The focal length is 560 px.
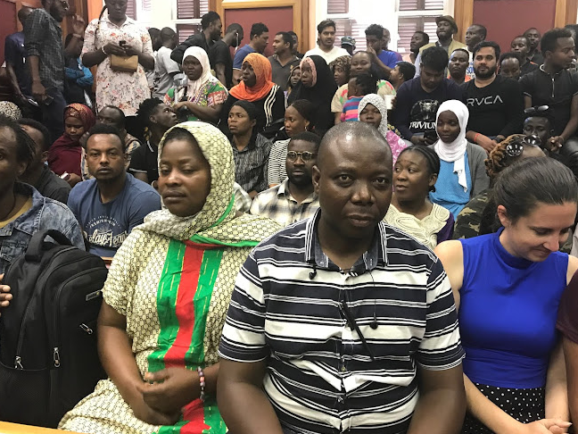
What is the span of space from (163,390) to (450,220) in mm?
1809

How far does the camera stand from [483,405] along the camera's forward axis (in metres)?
1.49

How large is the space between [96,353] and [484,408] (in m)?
1.16

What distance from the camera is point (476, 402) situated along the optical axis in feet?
4.90

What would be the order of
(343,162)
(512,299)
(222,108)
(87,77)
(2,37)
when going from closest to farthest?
1. (343,162)
2. (512,299)
3. (222,108)
4. (87,77)
5. (2,37)

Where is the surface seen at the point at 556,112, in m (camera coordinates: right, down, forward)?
(2.09, -0.82, 4.33)

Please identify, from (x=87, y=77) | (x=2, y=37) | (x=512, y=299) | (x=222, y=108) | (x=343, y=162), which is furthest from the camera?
(x=2, y=37)

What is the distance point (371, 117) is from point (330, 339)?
2.98 metres

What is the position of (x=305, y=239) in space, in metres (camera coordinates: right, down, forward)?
(0.04, 0.05, 1.33)

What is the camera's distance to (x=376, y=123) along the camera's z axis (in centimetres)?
405

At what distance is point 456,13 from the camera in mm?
7631

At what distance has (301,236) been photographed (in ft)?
4.39

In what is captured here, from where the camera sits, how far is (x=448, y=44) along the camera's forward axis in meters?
6.87

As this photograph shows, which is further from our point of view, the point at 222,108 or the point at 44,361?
the point at 222,108

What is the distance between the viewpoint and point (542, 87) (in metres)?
4.41

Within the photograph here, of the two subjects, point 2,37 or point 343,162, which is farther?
point 2,37

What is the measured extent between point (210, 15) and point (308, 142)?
13.6 feet

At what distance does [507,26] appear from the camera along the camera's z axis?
7453mm

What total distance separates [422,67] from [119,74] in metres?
2.58

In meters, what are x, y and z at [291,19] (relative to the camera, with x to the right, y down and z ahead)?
(0.03, -2.89, 8.19)

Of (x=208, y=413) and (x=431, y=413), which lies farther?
(x=208, y=413)

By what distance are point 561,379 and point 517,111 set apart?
3.11 m

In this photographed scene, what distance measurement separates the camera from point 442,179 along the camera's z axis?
3.57 meters
